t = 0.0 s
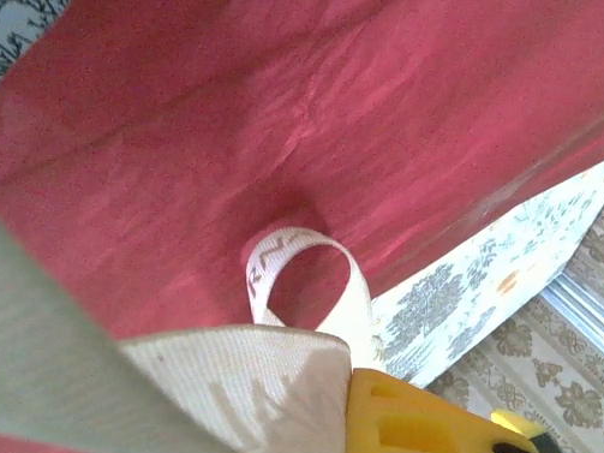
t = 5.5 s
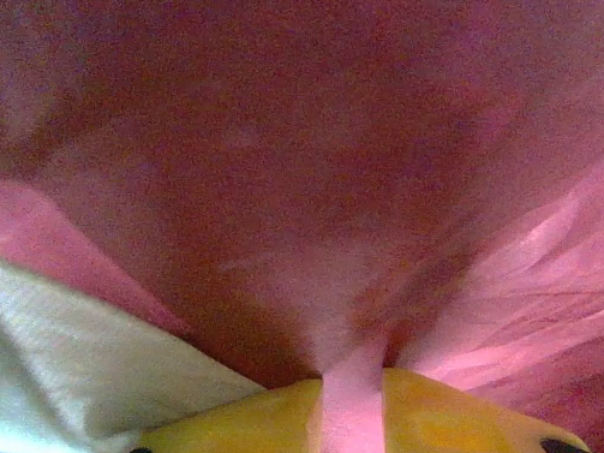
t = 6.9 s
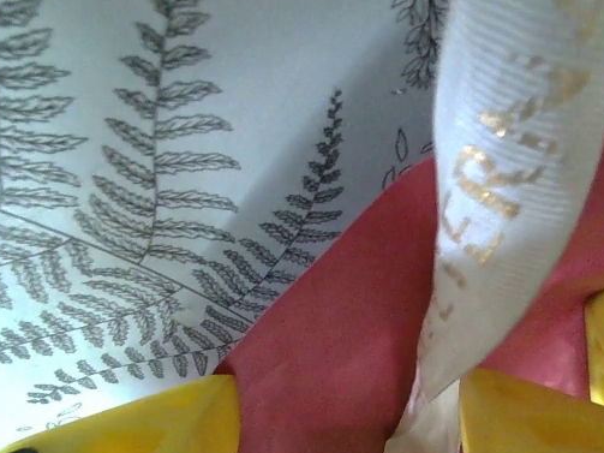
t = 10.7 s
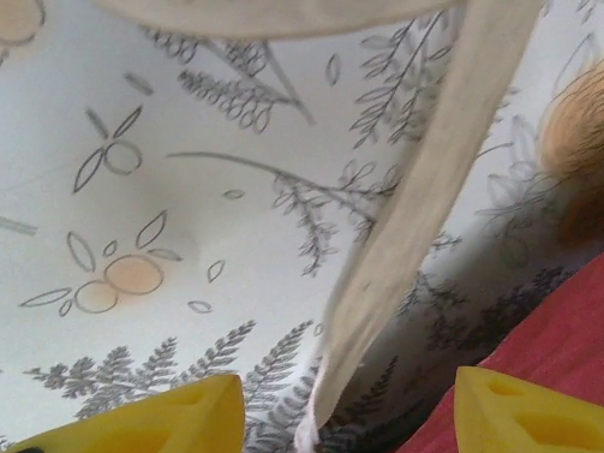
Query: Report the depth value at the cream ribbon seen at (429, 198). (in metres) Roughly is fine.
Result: about 0.12 meters
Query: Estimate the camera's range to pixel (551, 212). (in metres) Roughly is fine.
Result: about 0.14 meters
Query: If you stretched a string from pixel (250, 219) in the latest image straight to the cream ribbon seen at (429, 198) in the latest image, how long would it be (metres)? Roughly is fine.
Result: about 0.05 meters
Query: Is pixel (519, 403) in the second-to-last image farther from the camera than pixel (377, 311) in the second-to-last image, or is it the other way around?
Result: pixel (377, 311) in the second-to-last image
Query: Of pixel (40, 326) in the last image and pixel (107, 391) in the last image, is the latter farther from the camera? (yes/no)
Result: yes
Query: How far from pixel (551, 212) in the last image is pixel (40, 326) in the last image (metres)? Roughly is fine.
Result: about 0.15 meters
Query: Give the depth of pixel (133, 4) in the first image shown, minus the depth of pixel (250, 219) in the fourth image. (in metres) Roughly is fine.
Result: -0.03 meters
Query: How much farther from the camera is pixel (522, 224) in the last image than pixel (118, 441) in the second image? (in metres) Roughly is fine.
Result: 0.07 meters
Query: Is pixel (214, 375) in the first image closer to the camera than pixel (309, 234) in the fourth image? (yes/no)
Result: yes
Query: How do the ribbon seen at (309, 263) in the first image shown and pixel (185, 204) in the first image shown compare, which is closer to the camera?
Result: pixel (185, 204) in the first image shown
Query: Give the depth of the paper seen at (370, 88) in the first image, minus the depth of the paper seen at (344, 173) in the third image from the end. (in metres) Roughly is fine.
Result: 0.07 meters
